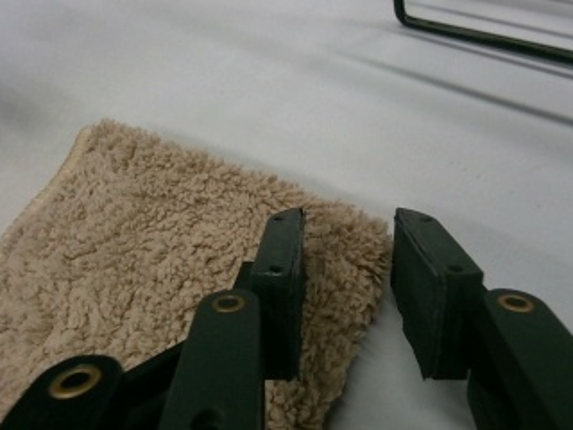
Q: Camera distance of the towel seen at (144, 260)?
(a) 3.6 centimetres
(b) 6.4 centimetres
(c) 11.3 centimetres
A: c
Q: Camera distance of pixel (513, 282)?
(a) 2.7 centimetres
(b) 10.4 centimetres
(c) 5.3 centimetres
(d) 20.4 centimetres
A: b
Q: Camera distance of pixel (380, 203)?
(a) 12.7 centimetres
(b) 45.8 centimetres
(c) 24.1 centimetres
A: a
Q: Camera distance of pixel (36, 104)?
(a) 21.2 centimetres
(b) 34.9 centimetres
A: a
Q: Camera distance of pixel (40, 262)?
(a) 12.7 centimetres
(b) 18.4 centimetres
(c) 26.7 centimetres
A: a
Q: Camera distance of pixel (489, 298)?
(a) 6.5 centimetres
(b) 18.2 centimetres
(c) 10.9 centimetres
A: a
